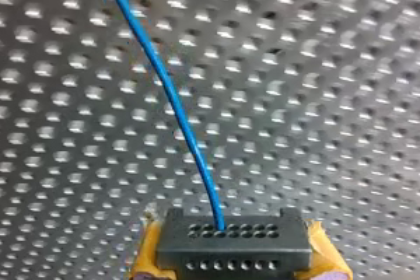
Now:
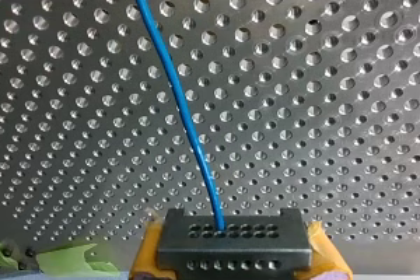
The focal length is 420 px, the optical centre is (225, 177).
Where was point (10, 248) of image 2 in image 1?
out of view
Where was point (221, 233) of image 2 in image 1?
on the gripper
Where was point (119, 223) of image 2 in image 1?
out of view
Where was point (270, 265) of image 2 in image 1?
moved
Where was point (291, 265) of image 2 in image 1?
on the gripper
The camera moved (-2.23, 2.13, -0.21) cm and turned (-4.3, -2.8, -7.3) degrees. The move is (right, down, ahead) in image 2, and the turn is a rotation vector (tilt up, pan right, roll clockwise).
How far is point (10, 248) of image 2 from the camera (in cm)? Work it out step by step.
In image 1: out of view, so can't triangulate
Depth by eye ≈ 47.1 cm
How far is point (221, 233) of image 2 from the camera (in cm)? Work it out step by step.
In image 1: it moves with the camera, so can't triangulate
Depth by eye ≈ 11.8 cm
